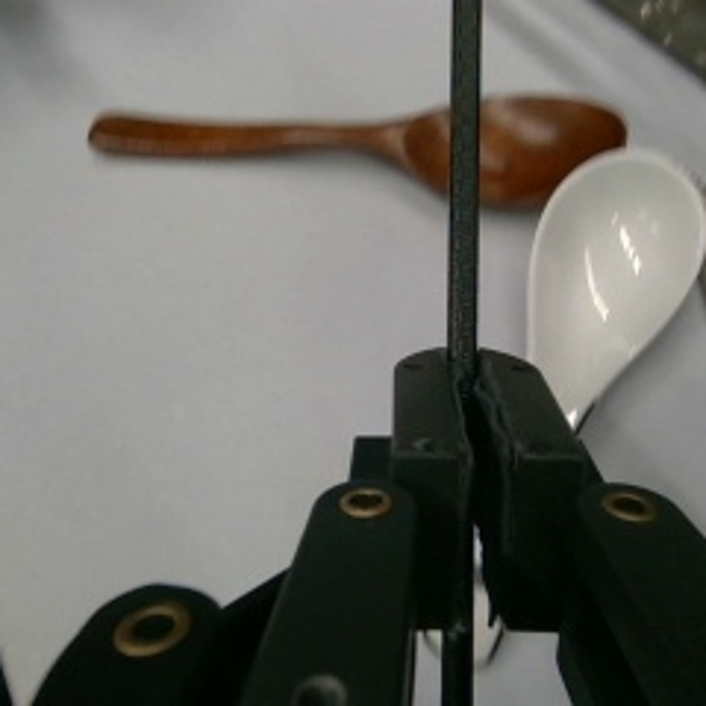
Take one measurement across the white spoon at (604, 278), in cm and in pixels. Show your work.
Real size ≈ 4.2 cm
Edges: (540, 223), (663, 328)
Apparent size = √((663 − 540)² + (328 − 223)²) = 162 px
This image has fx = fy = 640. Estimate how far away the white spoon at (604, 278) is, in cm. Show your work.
Depth = focal length × real size / apparent size = 640 × 4.2 / 162 = 16.6 cm
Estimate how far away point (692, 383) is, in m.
0.161
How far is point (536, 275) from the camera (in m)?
0.168
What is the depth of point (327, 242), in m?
0.198
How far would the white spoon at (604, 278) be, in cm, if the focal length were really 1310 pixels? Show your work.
Depth = focal length × real size / apparent size = 1310 × 4.2 / 162 = 34.0 cm
